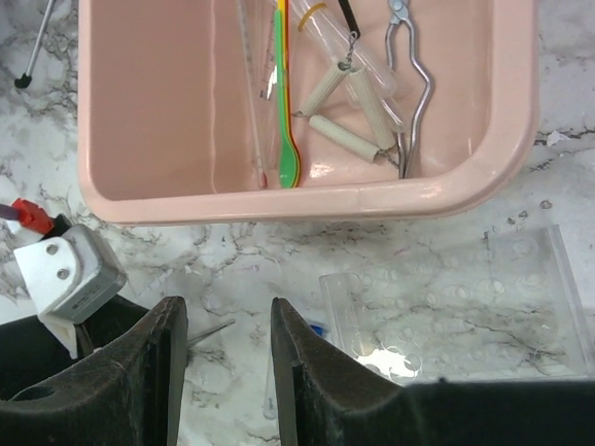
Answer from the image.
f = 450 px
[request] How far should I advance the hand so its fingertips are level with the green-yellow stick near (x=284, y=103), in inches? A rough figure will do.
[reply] Close to 8 in.
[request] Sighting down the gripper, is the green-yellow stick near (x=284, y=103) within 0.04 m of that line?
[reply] no
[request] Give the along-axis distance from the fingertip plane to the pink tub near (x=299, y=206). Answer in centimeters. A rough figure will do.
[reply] Approx. 4 cm.
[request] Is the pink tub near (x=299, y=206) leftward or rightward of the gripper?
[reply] Hmm, right.
